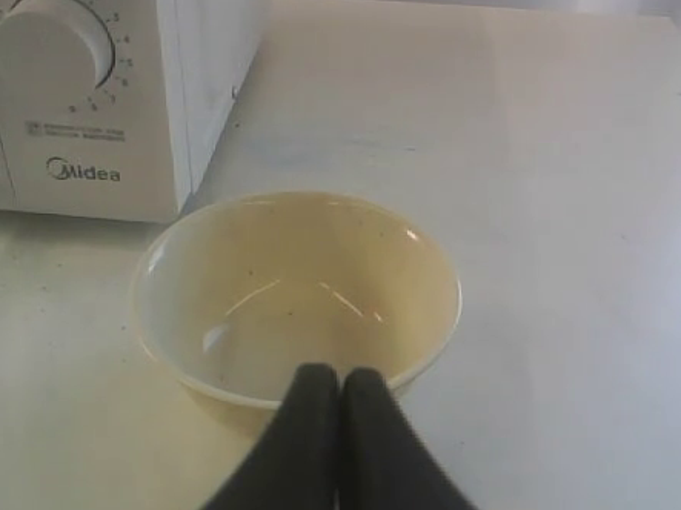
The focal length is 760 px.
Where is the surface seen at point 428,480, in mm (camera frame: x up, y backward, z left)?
(-25, -86, -10)

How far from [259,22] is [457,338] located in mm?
346

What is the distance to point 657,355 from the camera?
0.34m

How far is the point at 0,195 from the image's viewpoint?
38.5 cm

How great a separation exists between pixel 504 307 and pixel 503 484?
10.0 cm

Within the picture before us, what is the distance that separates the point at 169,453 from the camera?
11.73 inches

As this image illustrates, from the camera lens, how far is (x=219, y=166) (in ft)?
1.54

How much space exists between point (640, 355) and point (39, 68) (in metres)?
0.29

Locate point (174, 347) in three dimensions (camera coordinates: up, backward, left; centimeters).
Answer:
(-3.9, -31.8, 6.9)

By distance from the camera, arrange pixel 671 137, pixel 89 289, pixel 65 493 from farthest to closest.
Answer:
pixel 671 137, pixel 89 289, pixel 65 493

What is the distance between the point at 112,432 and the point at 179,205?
128 mm

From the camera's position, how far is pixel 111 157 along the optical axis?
36.6cm

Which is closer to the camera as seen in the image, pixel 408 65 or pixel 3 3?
pixel 3 3

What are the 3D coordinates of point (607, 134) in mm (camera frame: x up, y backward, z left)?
(81, -504, -178)

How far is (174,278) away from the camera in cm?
33.1

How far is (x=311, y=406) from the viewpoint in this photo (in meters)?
0.10

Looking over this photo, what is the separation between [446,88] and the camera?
22.09 inches

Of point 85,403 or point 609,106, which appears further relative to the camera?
point 609,106

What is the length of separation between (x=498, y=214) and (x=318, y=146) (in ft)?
0.43

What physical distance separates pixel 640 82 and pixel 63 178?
422 millimetres

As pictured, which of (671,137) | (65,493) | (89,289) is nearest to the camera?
(65,493)

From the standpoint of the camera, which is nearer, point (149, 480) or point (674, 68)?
point (149, 480)

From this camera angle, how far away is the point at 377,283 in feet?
1.12
